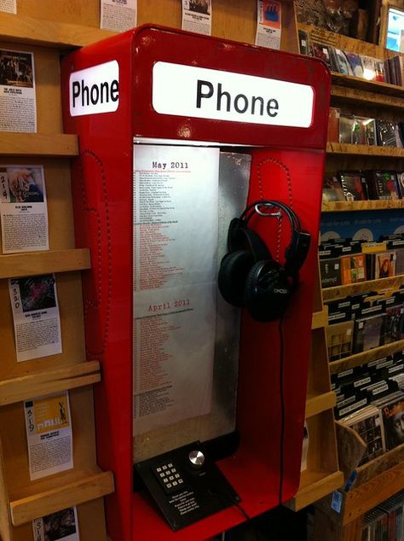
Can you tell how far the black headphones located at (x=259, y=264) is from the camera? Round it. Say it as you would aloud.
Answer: Four feet.
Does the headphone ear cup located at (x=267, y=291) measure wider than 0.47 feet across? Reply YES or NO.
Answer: NO.
